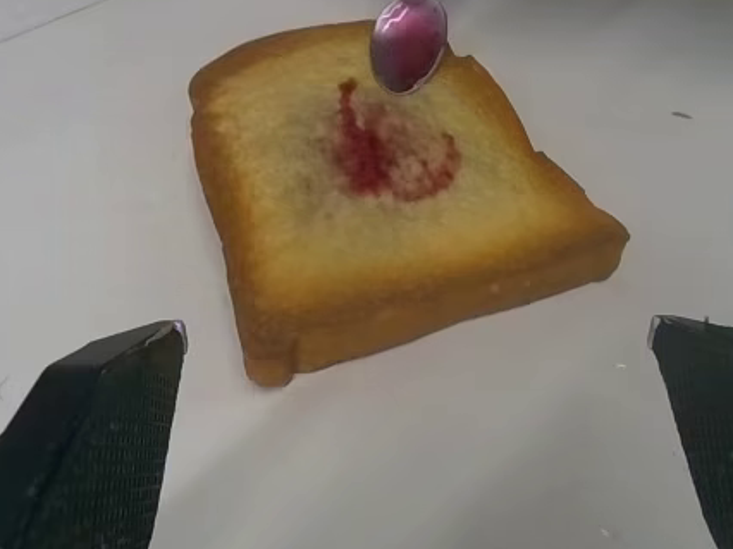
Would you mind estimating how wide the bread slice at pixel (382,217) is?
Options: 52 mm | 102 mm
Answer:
102 mm
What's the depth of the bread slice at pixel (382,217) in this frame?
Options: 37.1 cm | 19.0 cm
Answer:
19.0 cm
